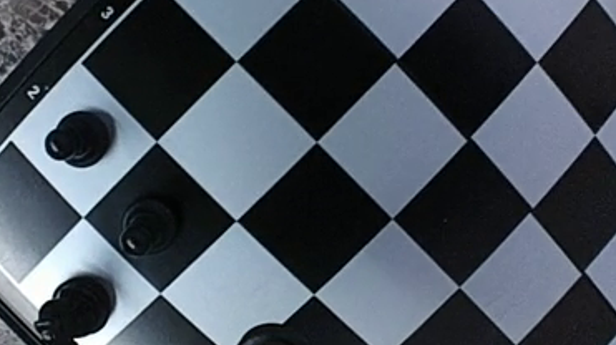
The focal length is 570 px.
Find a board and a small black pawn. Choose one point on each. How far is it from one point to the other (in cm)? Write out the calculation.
Board: at (409, 116), depth ≈ 15.8 cm
Small black pawn: at (80, 141), depth ≈ 14.5 cm
Gap in the image plane ≈ 9.0 cm
Depth gap = 15.8 - 14.5 = 1.3 cm
Total distance = √(gap in the image plane² + depth gap²) = √(9.0² + 1.3²) = 9.1 cm
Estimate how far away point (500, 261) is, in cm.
16.0
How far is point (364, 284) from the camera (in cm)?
15.9
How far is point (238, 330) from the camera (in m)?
0.16
